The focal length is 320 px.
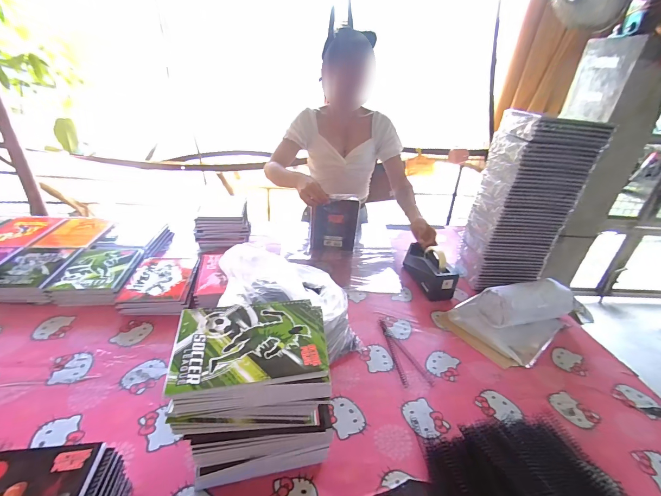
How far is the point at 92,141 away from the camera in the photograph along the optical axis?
1847 mm

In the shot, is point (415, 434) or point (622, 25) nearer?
point (415, 434)

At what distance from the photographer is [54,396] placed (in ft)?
1.95

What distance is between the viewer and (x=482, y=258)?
96.8 centimetres

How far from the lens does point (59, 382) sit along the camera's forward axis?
24.40 inches

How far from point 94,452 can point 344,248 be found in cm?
86.3

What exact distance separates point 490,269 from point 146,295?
38.11 inches

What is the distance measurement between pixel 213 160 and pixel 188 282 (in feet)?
3.69

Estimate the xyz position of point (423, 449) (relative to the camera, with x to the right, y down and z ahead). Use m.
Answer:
(0.160, 0.348, 0.553)

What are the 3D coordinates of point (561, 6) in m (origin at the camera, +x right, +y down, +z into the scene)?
(1.088, -1.134, 1.507)

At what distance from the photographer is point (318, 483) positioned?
0.50 m

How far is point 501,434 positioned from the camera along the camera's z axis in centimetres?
53.6

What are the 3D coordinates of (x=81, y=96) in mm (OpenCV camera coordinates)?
(-1378, -840, 1776)

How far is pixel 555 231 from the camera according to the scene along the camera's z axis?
91.6 cm

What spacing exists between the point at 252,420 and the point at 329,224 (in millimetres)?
767

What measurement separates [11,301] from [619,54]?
2.48 meters

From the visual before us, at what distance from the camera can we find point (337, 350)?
2.332 feet

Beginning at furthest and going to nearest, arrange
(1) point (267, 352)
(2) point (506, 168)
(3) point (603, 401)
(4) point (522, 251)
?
(4) point (522, 251) → (2) point (506, 168) → (3) point (603, 401) → (1) point (267, 352)

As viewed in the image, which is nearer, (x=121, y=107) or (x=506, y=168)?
(x=506, y=168)

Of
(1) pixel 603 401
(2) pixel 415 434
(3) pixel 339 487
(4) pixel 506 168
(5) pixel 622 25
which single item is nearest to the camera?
(3) pixel 339 487

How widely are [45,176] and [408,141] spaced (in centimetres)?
219.2

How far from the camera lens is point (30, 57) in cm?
166.8

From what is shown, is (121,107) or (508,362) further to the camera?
(121,107)
